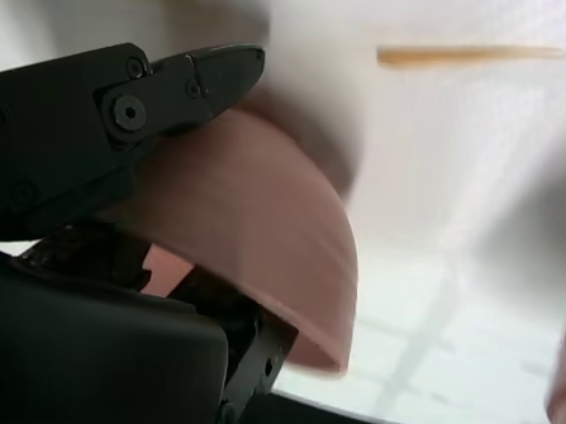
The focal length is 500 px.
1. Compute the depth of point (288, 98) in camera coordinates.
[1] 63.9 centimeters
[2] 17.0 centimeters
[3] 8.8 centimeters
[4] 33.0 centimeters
[2]
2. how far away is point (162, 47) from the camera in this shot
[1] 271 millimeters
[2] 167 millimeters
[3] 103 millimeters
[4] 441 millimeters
[2]
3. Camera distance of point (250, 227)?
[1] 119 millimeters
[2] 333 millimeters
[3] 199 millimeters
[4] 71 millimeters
[1]
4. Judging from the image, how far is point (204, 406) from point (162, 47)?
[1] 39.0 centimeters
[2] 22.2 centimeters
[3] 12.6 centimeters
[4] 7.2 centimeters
[3]
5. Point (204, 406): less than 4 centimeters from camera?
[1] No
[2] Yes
[1]
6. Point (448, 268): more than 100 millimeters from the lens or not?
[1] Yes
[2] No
[1]
